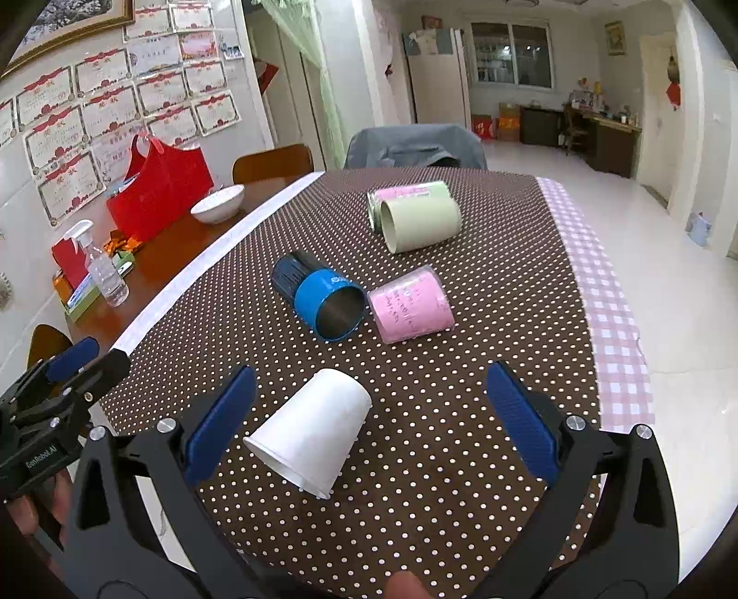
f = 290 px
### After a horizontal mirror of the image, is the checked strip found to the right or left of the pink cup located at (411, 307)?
left

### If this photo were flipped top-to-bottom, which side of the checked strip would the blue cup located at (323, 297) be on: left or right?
left

